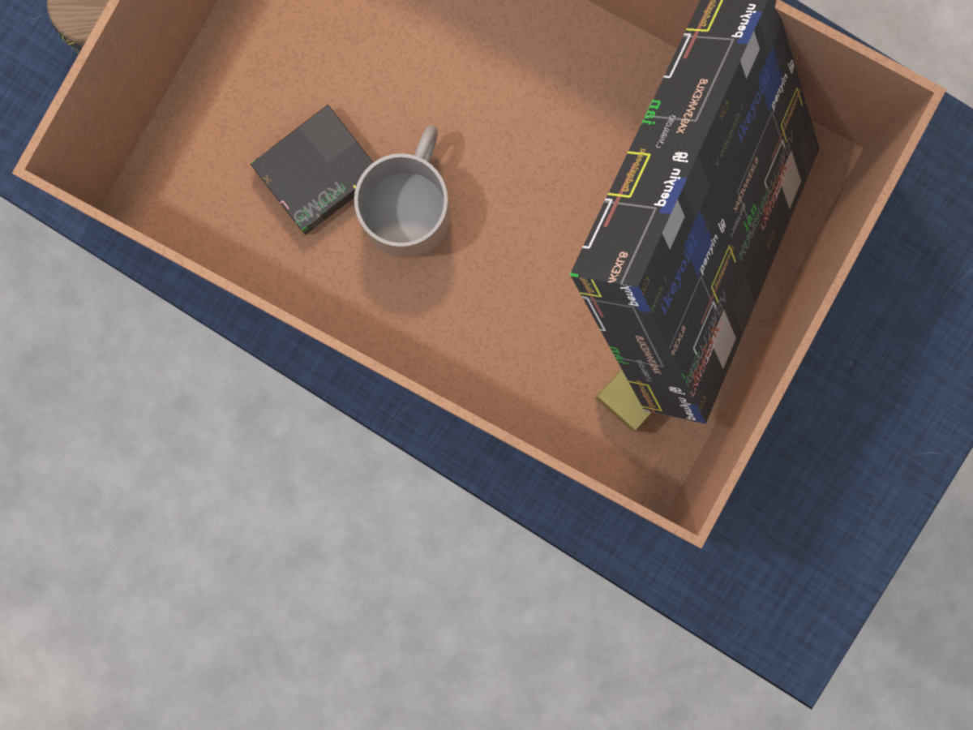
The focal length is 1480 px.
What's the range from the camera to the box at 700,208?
1.09 m
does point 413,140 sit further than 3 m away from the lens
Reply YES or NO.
NO
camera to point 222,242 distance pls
1.35 m
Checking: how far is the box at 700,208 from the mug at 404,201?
0.35 m
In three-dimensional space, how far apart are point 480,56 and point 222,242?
0.29 m
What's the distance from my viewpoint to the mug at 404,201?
1.35 m
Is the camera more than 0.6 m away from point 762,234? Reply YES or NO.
YES
